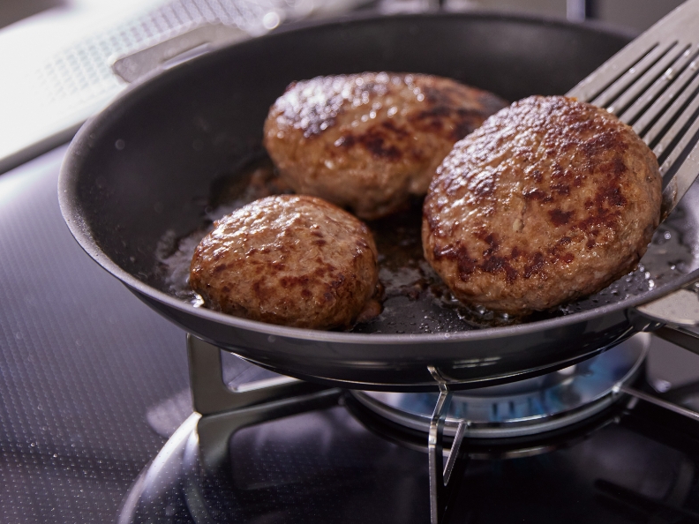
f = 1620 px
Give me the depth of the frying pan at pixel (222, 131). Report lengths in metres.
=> roughly 0.673 metres
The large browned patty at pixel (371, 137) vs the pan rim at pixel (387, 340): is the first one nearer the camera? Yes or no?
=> no
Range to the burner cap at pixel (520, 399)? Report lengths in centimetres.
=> roughly 58.2 centimetres
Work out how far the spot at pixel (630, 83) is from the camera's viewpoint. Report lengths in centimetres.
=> roughly 61.4 centimetres
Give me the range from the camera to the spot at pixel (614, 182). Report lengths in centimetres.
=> roughly 55.6 centimetres
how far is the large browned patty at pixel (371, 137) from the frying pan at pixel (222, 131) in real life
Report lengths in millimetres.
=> roughly 81 millimetres
